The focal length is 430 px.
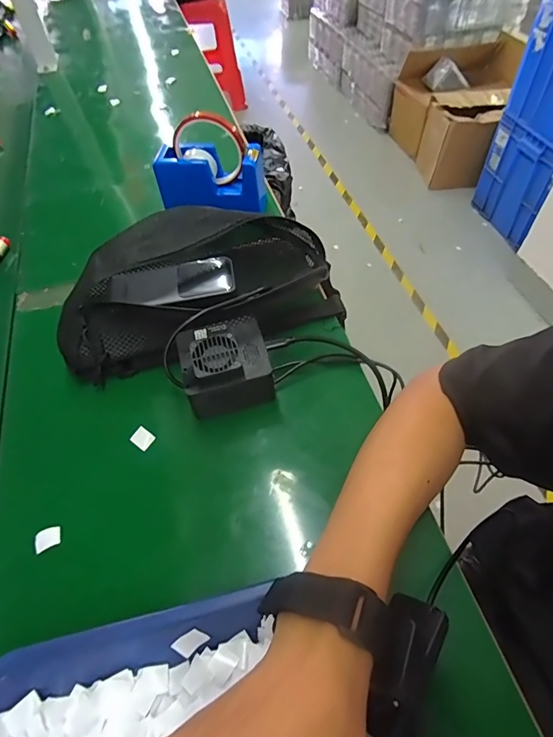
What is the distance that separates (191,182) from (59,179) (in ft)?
0.909

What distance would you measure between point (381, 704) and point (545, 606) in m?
0.181

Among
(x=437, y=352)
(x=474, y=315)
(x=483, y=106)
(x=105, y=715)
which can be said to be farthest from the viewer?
(x=483, y=106)

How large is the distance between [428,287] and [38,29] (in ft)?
4.239

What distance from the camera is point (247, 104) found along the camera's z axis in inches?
94.62

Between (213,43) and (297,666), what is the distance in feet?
9.400

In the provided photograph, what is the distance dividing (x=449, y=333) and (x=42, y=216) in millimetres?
1201

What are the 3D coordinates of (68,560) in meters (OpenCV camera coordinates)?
(-0.183, 0.168, 0.377)

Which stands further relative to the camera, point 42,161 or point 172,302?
point 42,161

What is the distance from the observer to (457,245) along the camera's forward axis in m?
1.633

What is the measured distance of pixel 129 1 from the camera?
1.441 meters

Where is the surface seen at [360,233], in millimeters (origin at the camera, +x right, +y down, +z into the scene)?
(338, -544, 1698)

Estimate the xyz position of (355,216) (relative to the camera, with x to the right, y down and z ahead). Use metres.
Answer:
(0.328, -0.633, 1.755)

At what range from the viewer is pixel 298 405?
40.7 cm

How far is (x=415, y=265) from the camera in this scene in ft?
5.200

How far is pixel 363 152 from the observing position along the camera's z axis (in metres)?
2.032

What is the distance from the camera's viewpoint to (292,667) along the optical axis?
18.8 centimetres

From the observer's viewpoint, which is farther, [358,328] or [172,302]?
[358,328]

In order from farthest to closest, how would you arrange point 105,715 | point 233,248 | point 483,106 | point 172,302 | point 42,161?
point 483,106, point 42,161, point 233,248, point 172,302, point 105,715

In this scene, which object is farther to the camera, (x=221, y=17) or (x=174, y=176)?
(x=221, y=17)

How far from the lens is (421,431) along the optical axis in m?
0.301

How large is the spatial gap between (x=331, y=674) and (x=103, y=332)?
0.332 metres

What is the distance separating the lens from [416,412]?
1.015ft
